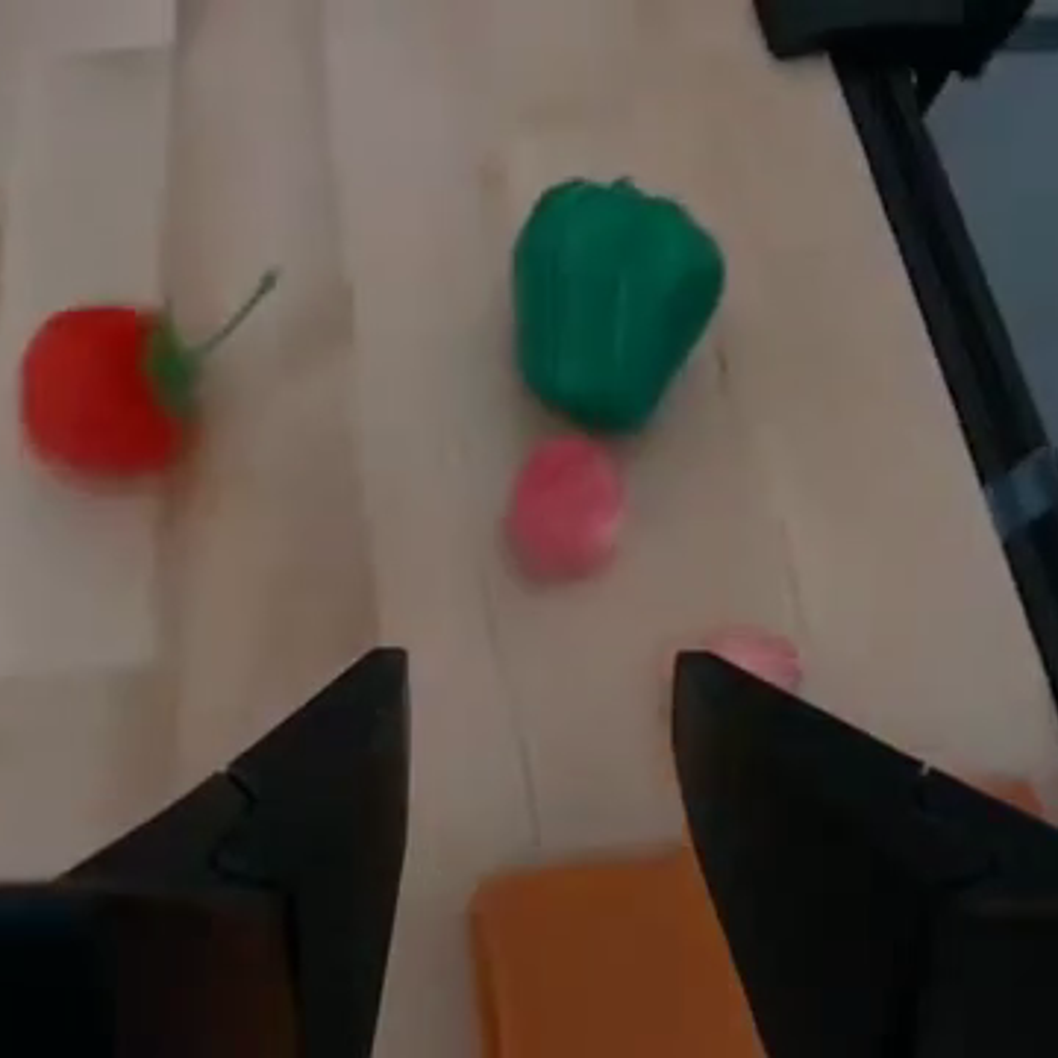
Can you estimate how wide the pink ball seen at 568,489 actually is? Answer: 2.4 centimeters
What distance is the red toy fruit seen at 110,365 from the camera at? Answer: 21.1 centimeters
